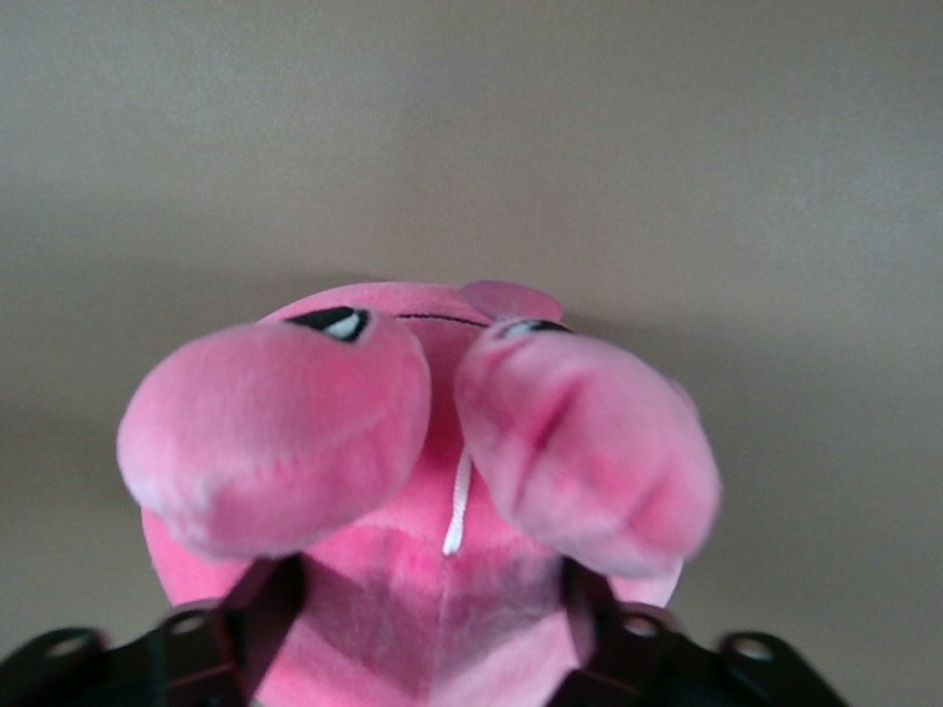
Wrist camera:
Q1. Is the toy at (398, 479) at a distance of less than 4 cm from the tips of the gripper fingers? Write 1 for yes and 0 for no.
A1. 0

